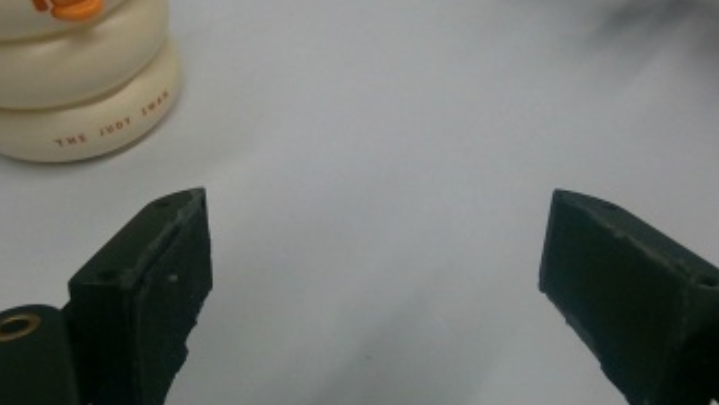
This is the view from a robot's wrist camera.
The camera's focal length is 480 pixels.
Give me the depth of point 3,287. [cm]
17.7 centimetres

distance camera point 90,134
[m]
0.199 metres

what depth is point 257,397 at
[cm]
16.6 centimetres

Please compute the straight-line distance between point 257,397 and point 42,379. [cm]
12.2 centimetres

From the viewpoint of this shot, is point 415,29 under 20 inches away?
Yes

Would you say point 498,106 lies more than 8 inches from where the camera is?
Yes

